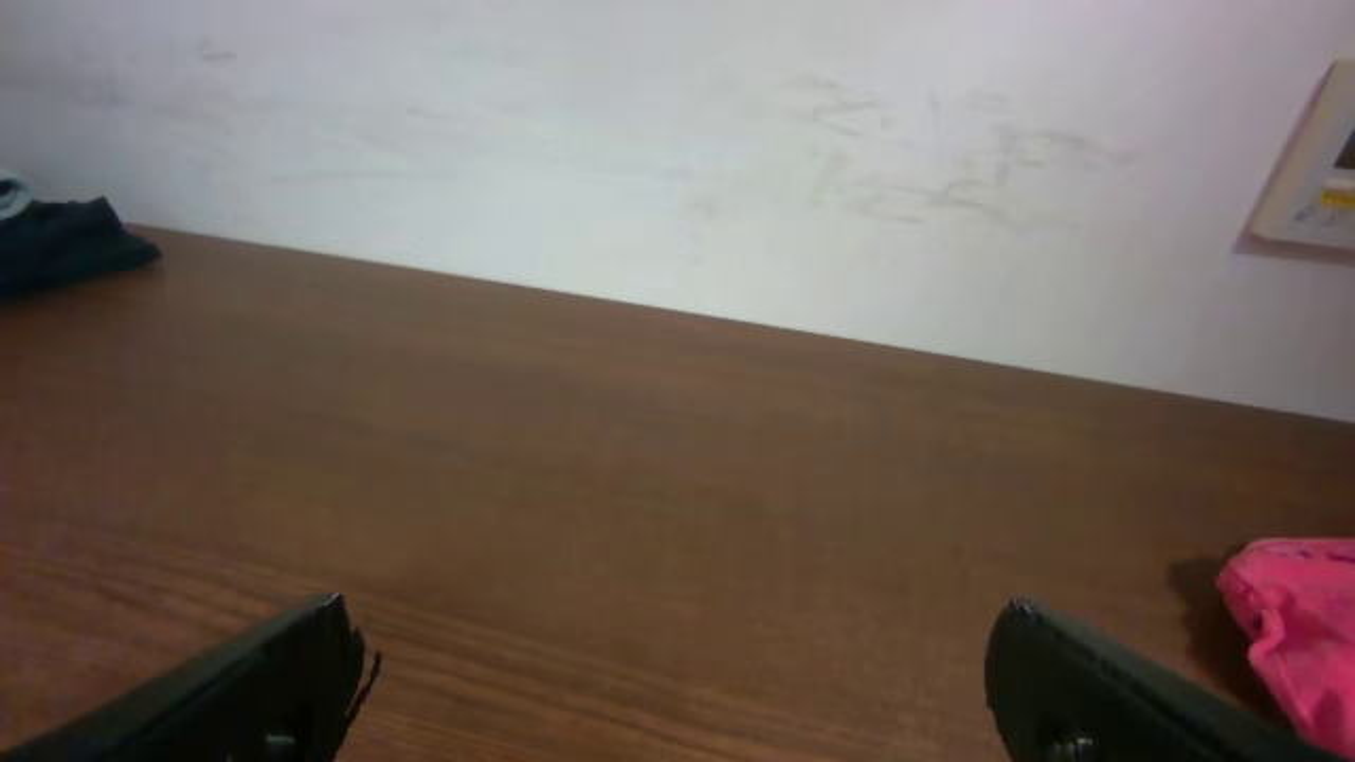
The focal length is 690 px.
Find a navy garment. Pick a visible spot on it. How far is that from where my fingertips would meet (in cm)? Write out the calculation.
Where the fingertips would meet: pixel (669, 630), depth ≈ 9.5 cm
Navy garment: pixel (68, 244), depth ≈ 56.3 cm
Forward = object depth - fingertip depth = 56.3 - 9.5 = 46.8 cm
Right of the fingertips ≈ -49.9 cm
Down from the fingertips ≈ -14.6 cm
Total distance = sqrt(forward^2 + right^2 + down^2) = sqrt(46.8^2 + (-49.9)^2 + (-14.6)^2) = 70.0 cm
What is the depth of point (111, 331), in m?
0.50
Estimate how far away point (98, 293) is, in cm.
55.7
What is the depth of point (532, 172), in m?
0.60
